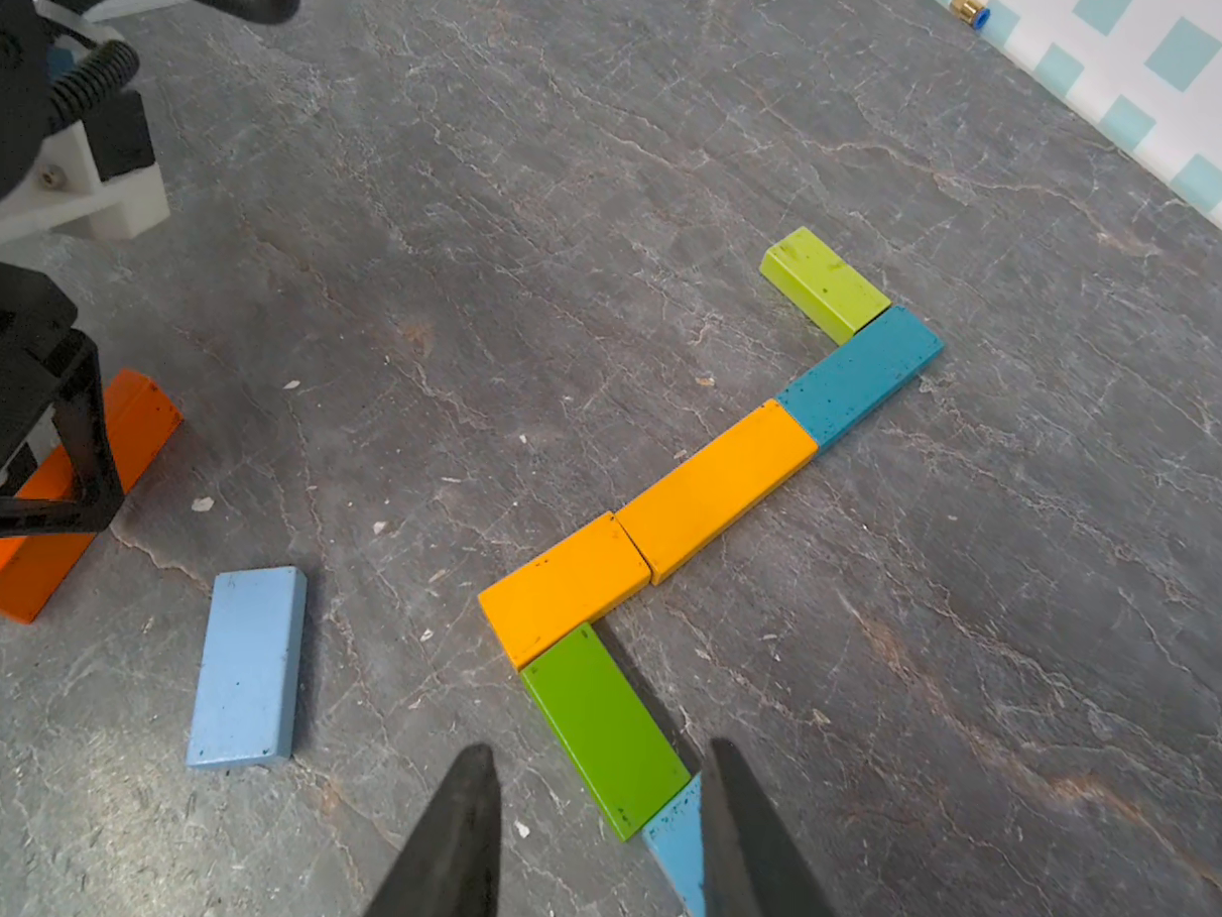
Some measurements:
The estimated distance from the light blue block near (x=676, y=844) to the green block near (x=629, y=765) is 26 mm.
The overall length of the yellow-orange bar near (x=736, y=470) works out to 89 mm.
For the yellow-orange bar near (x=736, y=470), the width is 30 mm.
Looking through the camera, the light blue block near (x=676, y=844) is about 217 mm away.
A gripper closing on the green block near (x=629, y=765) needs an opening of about 29 mm.
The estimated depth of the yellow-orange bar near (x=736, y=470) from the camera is 284 mm.
